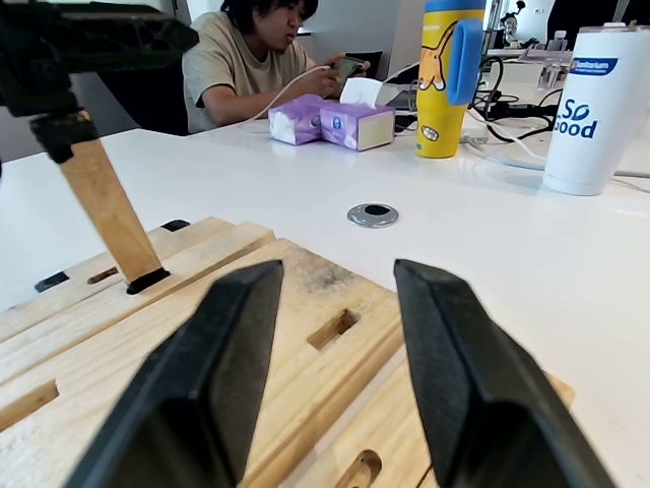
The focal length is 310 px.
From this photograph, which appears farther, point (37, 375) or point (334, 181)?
point (334, 181)

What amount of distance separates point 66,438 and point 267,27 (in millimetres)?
1105

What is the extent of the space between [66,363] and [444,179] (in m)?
0.435

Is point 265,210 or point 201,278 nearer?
point 201,278

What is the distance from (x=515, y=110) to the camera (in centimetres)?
70.0

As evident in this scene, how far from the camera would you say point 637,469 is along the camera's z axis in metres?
0.131

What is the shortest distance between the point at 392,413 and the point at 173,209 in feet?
1.172

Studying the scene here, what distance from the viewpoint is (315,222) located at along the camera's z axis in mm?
343

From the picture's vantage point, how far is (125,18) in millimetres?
157

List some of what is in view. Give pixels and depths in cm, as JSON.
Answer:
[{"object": "short stick", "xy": [103, 208], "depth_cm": 19.0}]

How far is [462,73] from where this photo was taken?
397mm

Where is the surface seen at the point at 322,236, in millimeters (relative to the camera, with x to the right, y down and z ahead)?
(-7, -24, 316)

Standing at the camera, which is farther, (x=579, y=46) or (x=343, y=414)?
(x=579, y=46)

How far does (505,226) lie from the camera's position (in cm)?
31.5

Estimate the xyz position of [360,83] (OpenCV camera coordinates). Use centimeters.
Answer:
(5.7, -32.5, 57.2)

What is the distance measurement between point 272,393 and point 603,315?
0.731 feet

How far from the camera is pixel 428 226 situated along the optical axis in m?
0.323

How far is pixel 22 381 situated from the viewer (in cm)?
16.0
